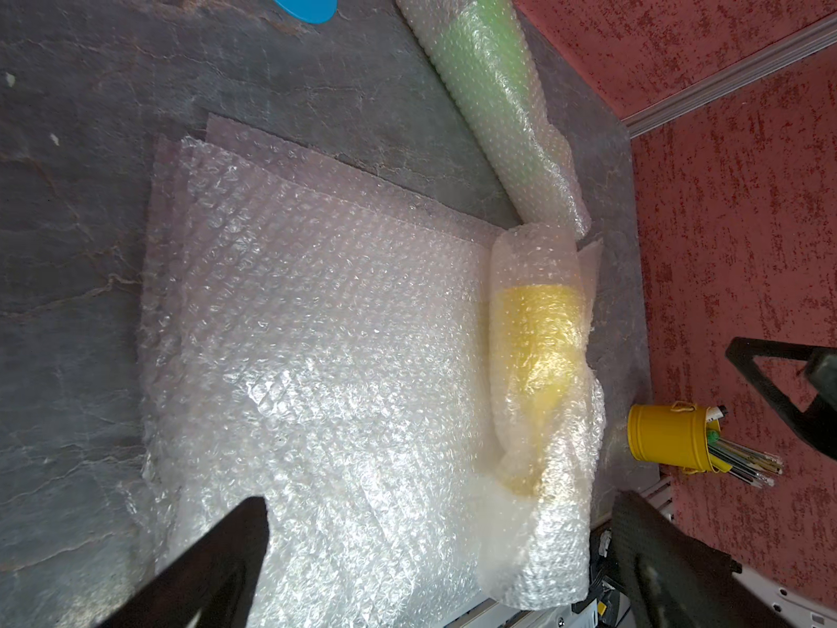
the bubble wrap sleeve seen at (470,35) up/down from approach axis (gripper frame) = Up 156 mm.
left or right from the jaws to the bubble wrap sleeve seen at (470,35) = Right.
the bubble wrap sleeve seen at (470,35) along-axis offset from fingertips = 346 mm.
